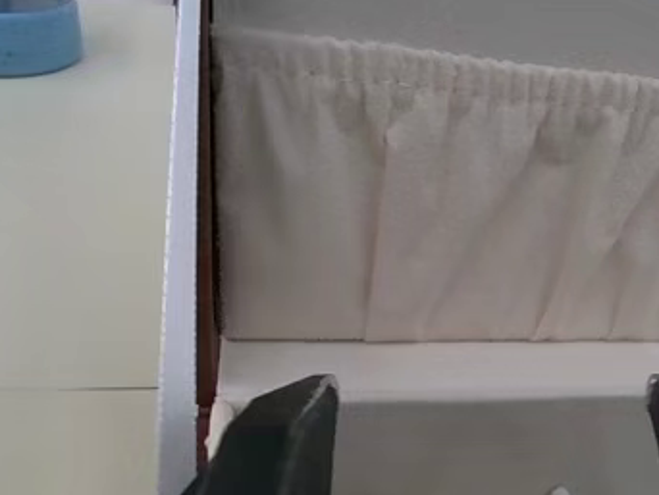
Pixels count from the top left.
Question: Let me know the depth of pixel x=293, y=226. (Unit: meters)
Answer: About 0.154 m.

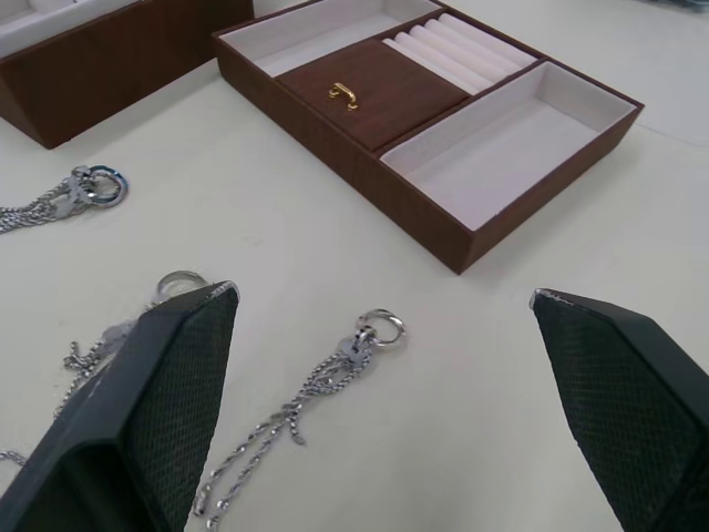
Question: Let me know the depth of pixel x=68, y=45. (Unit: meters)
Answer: About 0.221 m.

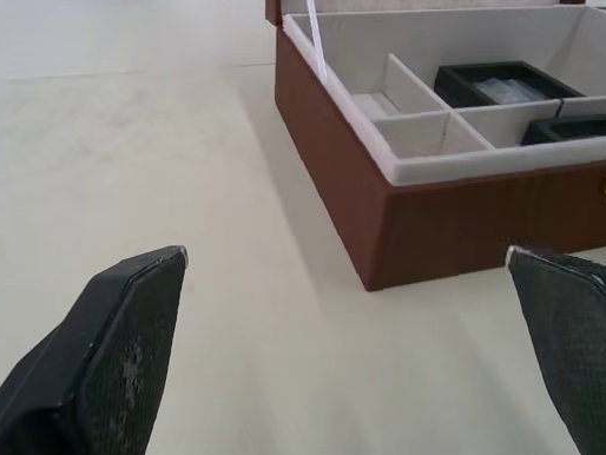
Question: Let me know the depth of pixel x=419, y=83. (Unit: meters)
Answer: About 0.268 m.

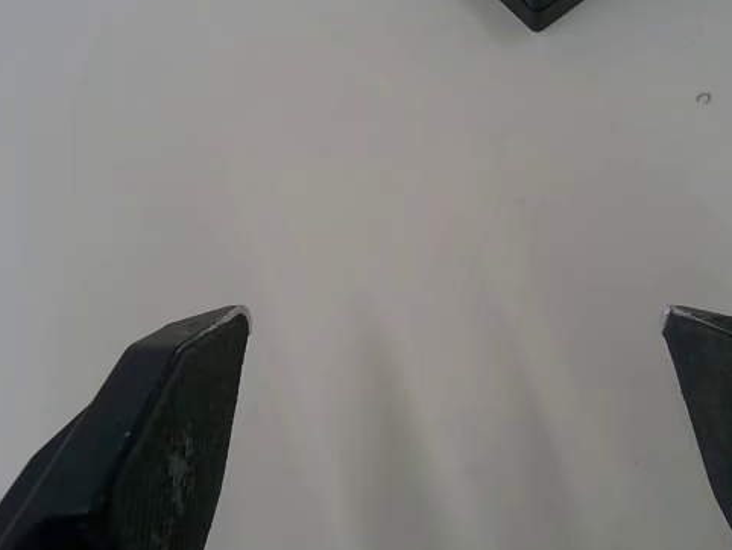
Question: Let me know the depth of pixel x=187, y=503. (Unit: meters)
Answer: About 0.073 m.

